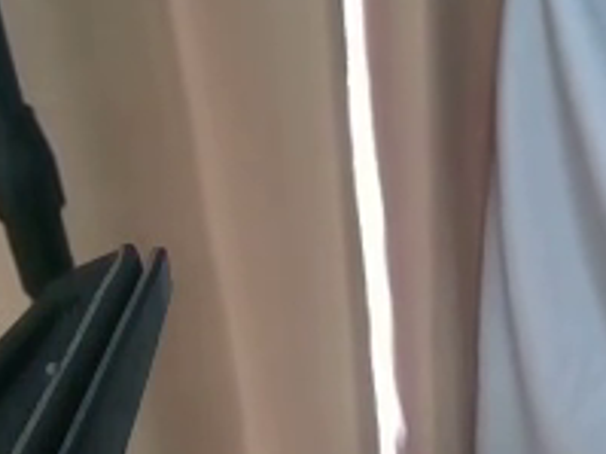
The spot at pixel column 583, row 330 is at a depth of 67.3 cm.
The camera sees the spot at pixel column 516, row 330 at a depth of 72.4 cm.
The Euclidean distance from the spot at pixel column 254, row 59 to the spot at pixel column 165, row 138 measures 10.8 cm.
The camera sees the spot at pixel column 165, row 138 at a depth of 76.5 cm.
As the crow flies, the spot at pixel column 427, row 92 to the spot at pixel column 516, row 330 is 19.0 cm.
